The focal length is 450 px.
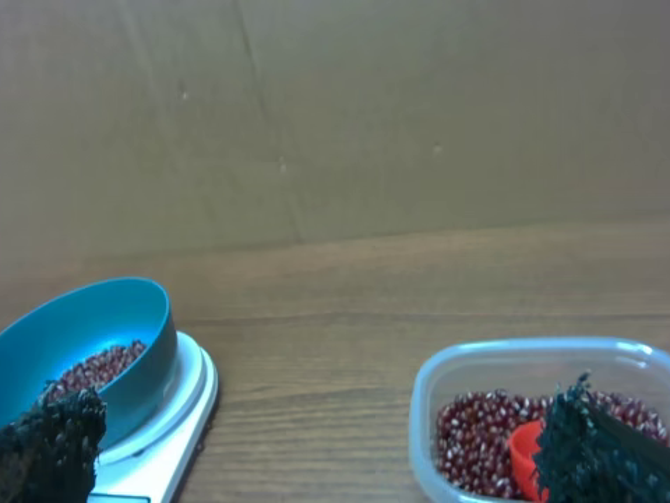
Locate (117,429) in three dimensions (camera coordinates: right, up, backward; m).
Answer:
(-0.159, -0.130, -0.328)

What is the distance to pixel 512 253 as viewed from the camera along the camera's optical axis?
51.2cm

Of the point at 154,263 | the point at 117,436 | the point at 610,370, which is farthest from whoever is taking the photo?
the point at 154,263

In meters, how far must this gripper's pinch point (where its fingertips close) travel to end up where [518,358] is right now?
0.243

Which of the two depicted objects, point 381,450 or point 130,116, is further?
point 130,116

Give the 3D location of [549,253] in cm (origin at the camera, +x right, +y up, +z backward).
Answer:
(23.4, -0.2, -49.9)

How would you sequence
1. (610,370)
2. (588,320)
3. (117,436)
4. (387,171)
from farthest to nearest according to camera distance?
(387,171)
(588,320)
(117,436)
(610,370)

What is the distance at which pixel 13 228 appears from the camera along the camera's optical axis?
733 millimetres

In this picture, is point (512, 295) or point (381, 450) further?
point (512, 295)

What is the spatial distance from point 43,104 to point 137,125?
0.445 ft

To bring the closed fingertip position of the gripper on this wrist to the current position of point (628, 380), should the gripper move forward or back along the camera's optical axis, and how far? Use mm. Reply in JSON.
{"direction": "forward", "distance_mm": 192}

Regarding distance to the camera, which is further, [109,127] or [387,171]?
[109,127]

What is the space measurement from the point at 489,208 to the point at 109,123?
49.9 cm

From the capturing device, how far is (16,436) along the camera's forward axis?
6.8 cm

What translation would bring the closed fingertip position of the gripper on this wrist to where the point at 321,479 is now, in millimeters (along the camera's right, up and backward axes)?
(-8, -131, -233)

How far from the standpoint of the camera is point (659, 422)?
0.274m

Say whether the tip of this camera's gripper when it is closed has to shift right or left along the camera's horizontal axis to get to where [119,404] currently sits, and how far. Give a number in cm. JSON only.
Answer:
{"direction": "left", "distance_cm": 15.0}

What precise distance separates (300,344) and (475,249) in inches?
9.24

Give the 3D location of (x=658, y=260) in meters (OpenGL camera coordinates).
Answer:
(0.322, -0.009, -0.454)

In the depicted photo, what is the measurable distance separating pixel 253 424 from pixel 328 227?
297 millimetres

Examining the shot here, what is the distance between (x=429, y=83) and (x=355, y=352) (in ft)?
0.963

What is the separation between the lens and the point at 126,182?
636 millimetres

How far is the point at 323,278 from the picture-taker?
54.8cm

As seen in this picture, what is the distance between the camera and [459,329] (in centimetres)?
43.0

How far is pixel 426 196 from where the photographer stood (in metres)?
0.559

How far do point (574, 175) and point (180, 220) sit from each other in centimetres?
51.4

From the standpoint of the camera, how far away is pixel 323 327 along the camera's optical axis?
0.472 meters
